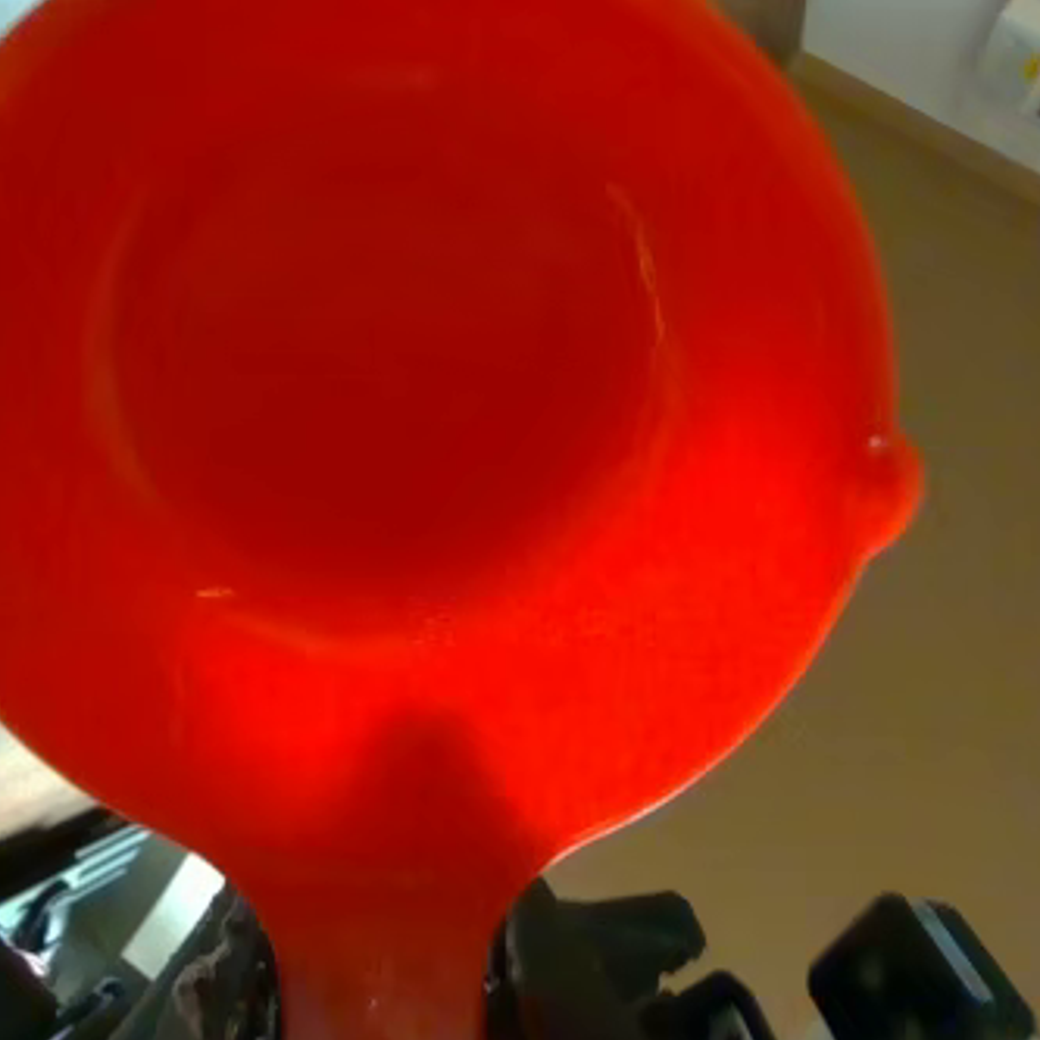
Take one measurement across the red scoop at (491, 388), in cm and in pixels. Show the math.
Actual size ~ 8.8 cm
Edges: (19, 732), (822, 149)
Apparent size = sqrt((822 - 19)**2 + (732 - 149)**2) = 992 px
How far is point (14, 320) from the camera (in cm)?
9.8
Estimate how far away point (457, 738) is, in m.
0.104
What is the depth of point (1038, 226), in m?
0.828
